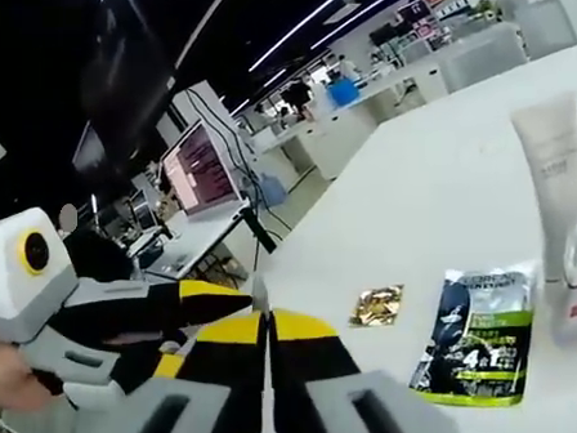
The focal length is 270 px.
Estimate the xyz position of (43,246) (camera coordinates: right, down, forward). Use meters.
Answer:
(-0.143, 0.023, 0.110)

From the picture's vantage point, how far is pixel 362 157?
881 millimetres

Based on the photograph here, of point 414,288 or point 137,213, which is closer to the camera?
point 414,288

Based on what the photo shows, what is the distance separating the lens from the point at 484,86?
26.72 inches

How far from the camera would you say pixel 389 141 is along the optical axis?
0.854 m

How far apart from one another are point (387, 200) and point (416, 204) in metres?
0.089

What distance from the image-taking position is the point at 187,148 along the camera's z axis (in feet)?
2.273

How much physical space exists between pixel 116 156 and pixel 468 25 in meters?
4.185

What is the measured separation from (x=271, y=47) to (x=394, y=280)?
5301 millimetres

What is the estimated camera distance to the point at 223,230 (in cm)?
59.7

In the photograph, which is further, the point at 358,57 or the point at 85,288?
the point at 358,57

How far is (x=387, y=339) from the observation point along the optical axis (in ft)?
0.898

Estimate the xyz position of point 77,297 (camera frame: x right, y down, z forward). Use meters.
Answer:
(-0.140, 0.059, 0.137)

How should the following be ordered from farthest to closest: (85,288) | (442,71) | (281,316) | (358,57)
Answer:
(358,57), (442,71), (85,288), (281,316)

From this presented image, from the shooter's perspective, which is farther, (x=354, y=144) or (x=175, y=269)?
(x=354, y=144)

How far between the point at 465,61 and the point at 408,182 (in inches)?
33.46

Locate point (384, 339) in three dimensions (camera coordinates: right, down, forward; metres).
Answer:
(0.111, 0.142, 0.275)

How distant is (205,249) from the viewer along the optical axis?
558mm

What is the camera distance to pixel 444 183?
1.476ft

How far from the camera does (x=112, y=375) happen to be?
0.295ft

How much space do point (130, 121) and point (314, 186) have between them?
9.717ft

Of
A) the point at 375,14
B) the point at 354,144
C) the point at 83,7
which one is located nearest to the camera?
the point at 83,7

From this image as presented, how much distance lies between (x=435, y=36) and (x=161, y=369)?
4.797m
